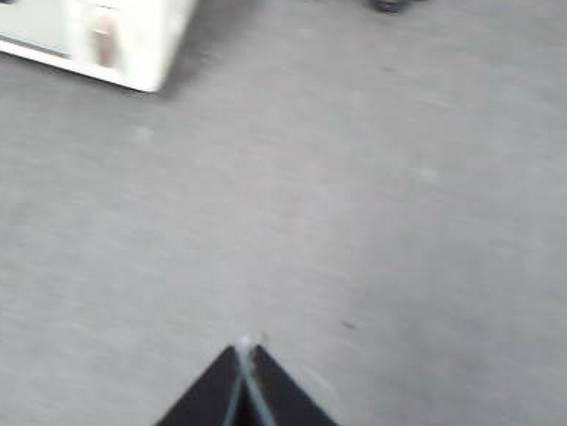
Q1. How far does point (548, 186) lie from the point of view of this shot, in centimeters? No need to be exact. Just the number.
A1. 55

Q2. How far does point (503, 32) lie from the point of view of this shot, in centimeters? No need to be exact. Just the number.
A2. 64

Q3. How far does point (177, 362) lie from the point of view of this shot, in centimeters? No need to be exact. Just the number.
A3. 41

Q4. How far does point (206, 423) lie from the point of view of this shot, in centimeters? No need to be exact. Just the number.
A4. 9

Q5. How far does point (503, 348) lie from the point of view of this shot, in centimeters? No need to be exact. Just the number.
A5. 46

Q6. How far does point (137, 22) lie from the point of view of this shot, in centimeters? No need to be exact. Just the number.
A6. 42

